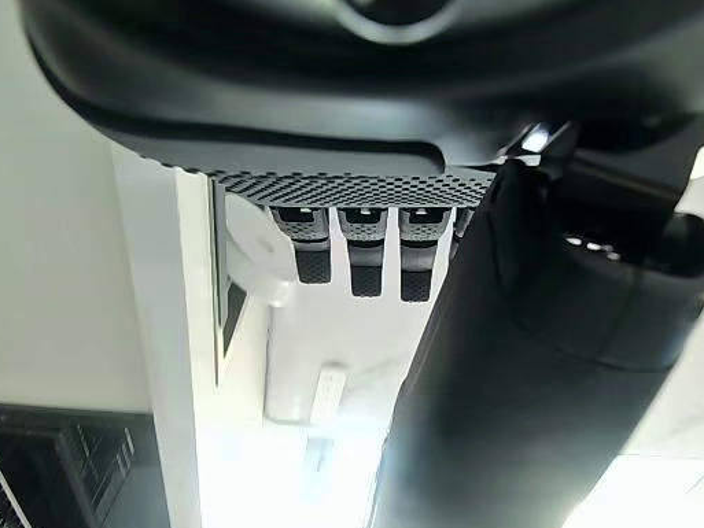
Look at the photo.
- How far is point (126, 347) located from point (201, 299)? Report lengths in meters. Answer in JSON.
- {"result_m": 0.114}
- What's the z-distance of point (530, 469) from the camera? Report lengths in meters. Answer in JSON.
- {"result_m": 0.065}
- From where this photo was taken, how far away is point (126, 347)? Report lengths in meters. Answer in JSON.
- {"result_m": 0.465}
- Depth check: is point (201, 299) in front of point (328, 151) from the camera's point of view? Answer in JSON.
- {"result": false}
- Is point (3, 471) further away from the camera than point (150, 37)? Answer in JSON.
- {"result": true}
